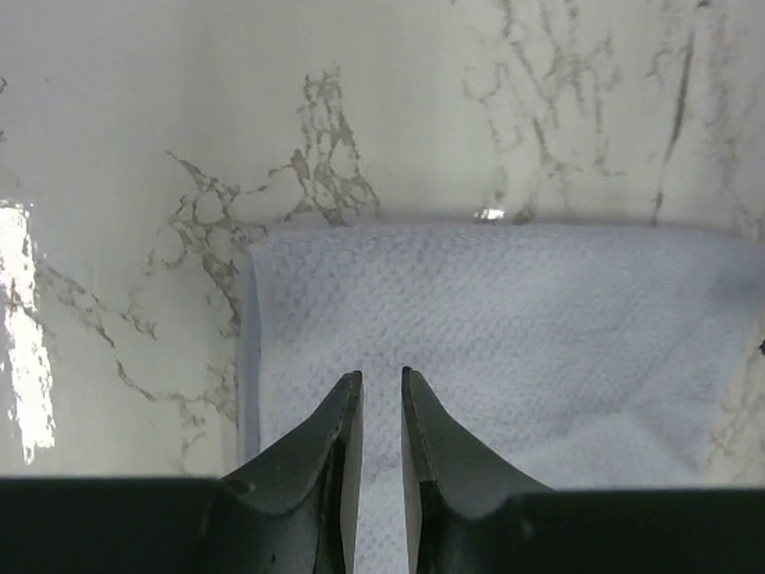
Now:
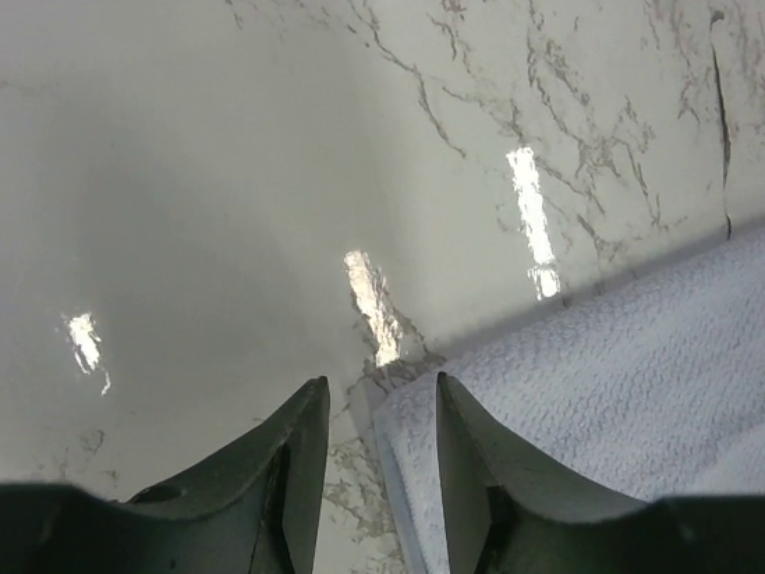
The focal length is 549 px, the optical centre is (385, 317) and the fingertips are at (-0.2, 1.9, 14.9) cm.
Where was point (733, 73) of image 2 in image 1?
[702, 62]
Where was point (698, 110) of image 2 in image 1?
[664, 80]
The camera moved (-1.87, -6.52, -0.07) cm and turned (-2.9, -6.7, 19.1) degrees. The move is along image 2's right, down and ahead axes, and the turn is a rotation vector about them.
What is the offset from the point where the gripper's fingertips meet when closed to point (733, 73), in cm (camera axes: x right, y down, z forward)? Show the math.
Same point in image 1: (702, 62)
Lens distortion: small
Without the rotation = (702, 62) rotated by (2.9, 6.7, -19.1) degrees = (685, -103)
Disparity in y = -103 - 73 = -176 px
Pixels from centre = -103 - 317 = -420 px
Depth = (focal length * move down - pixels from centre * move ahead) / disparity = (549 * (-6.52) - (-420) * (-0.07)) / (-176) = (-3579.48 - 29.4) / (-176) = -3608.88 / (-176) = 20.5 cm
Right of the camera ~ 13.2 cm
Down from the camera ~ -9.3 cm
From the fingertips = (right, down, depth) - fingertips = (13.2, -9.3, 20.5) - (-0.2, 1.9, 14.9) = (13.4, -11.2, 5.6) cm
Is that point where the fingertips would close? no
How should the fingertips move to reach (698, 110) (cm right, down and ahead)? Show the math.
Same point in image 1: (664, 80)
Lens distortion: small
Without the rotation = (664, 80) rotated by (2.9, 6.7, -19.1) degrees = (649, -67)
Disparity in y = -67 - 110 = -177 px
Pixels from centre = -67 - 317 = -384 px
Depth = (focal length * move down - pixels from centre * move ahead) / disparity = (549 * (-6.52) - (-384) * (-0.07)) / (-177) = (-3579.48 - 26.88) / (-177) = -3606.36 / (-177) = 20.4 cm
Right of the camera ~ 11.8 cm
Down from the camera ~ -7.8 cm
From the fingertips = (right, down, depth) - fingertips = (11.8, -7.8, 20.4) - (-0.2, 1.9, 14.9) = (12.0, -9.7, 5.5) cm
Is that point where the fingertips would close? no
